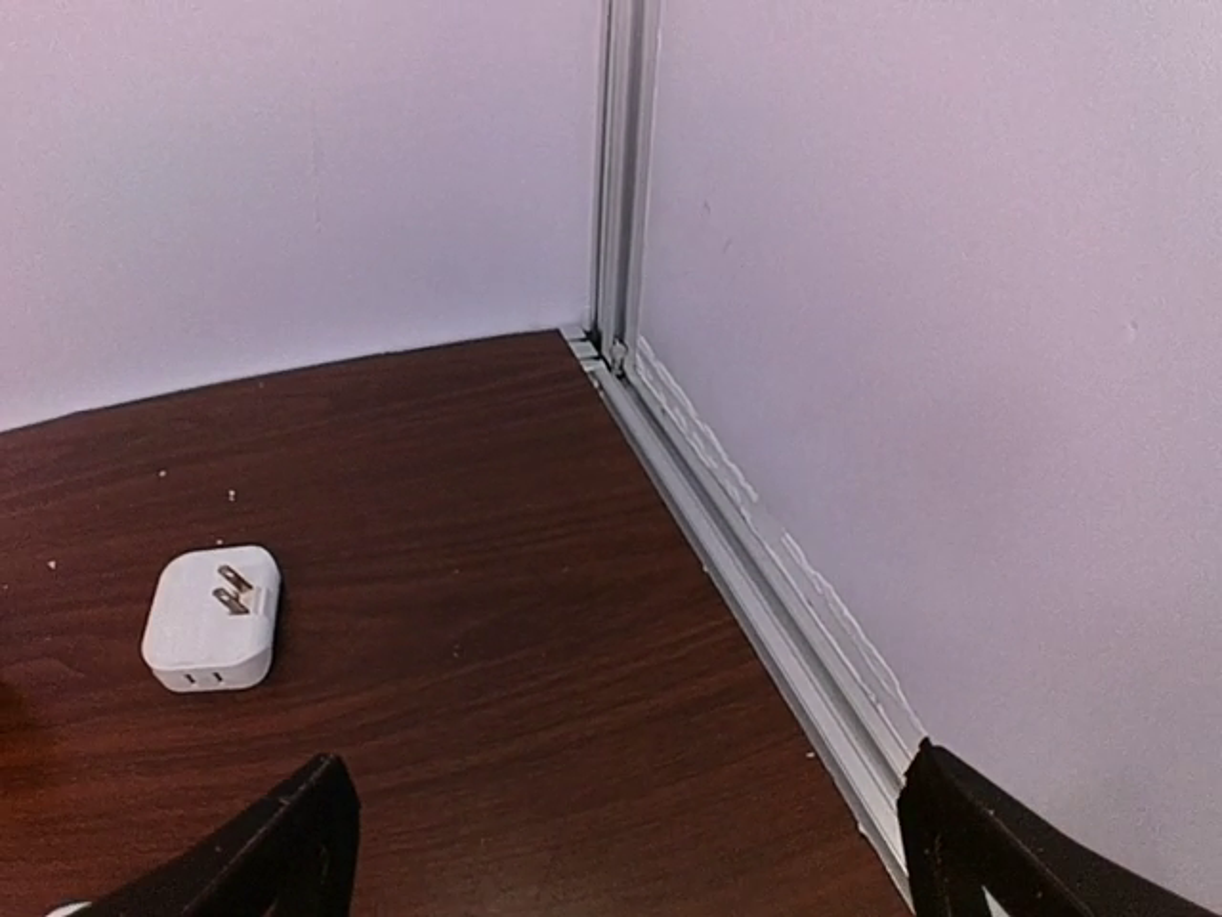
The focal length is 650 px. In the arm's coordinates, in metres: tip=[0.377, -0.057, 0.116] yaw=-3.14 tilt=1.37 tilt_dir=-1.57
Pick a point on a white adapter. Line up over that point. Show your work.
White adapter: pixel (210, 631)
Spot straight below the gripper: below the picture
Error right in the picture ≈ -0.161 m
Error up in the picture ≈ 0.090 m
Picture right, in the arm's axes = (cos(yaw), sin(yaw)) = (cos(-3.14), sin(-3.14)) = (-1.000, -0.002)
Picture up, in the arm's axes = (-sin(yaw), cos(yaw)) = (0.002, -1.000)
Move = error right × picture right + error up × picture up = -0.161 × (-1.000, -0.002) + 0.090 × (0.002, -1.000) = (0.161, -0.090) m
Goal = tip + move = (0.377, -0.057) + (0.161, -0.090) = (0.538, -0.147) m
Distance to move = √(0.161² + (-0.090)²) = 0.184 m
Lined up already (within 0.02 m)? 0.184 ≥ 0.02, so no
